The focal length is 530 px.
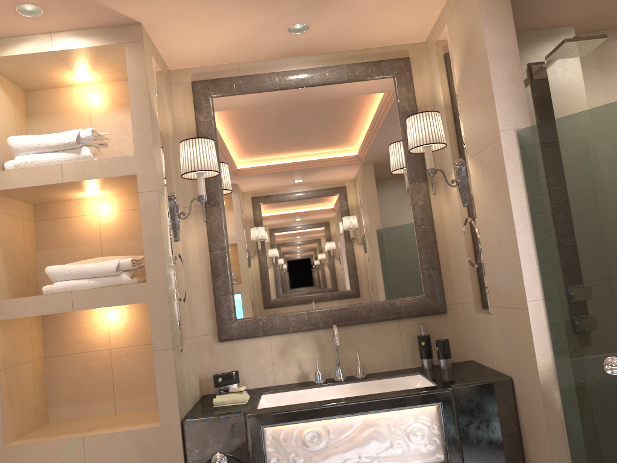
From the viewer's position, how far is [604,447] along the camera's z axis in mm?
3959

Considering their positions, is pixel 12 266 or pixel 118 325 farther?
pixel 118 325

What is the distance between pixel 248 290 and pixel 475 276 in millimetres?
1075

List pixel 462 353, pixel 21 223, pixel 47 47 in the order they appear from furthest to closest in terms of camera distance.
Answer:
pixel 462 353 → pixel 21 223 → pixel 47 47

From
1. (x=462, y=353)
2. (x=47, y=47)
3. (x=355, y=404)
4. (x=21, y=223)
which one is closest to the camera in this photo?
(x=355, y=404)

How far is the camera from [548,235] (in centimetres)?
424

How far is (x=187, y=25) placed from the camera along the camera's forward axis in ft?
7.62

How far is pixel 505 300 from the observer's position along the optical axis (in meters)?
2.13

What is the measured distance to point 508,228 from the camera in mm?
2007

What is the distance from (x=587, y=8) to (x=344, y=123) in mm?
1315

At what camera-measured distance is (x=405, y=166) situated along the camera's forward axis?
8.87 feet

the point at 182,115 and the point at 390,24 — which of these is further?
the point at 182,115

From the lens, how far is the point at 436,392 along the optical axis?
6.82ft

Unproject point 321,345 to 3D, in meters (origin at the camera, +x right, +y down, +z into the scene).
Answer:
(0.06, 0.56, 2.62)

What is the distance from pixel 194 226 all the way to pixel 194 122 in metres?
0.53

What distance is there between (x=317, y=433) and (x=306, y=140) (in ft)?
4.59

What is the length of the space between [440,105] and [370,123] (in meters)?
0.35

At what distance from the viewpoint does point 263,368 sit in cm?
261

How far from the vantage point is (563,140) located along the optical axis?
15.6 ft

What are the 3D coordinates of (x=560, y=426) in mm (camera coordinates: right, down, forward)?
(885, 686, 1881)

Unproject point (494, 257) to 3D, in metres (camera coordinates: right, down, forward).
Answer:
(0.76, 0.11, 2.19)

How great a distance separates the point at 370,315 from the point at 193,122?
1319 millimetres
